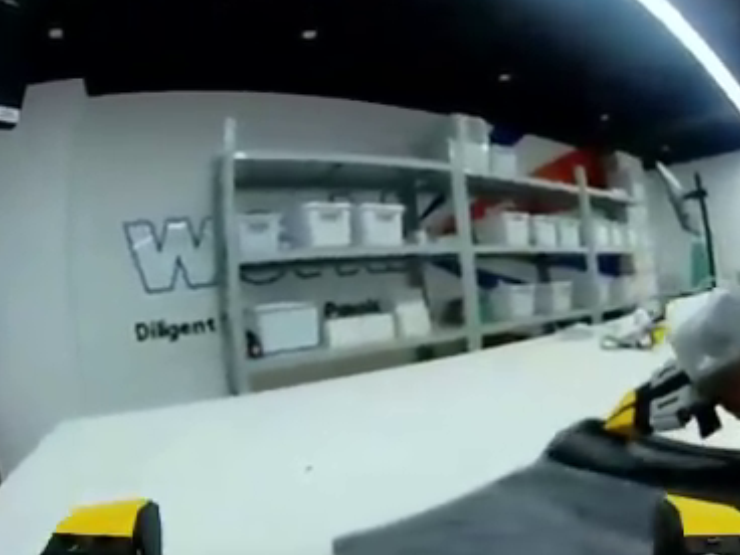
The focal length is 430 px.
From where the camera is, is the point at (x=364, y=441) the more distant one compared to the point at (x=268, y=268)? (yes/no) No.
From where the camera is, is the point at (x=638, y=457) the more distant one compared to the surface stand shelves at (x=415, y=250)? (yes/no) No.
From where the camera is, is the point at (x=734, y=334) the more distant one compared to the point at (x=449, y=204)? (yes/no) No.
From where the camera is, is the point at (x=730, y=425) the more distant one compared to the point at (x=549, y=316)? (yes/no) No.
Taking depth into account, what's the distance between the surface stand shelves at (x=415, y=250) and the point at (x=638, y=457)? 2.27 metres.
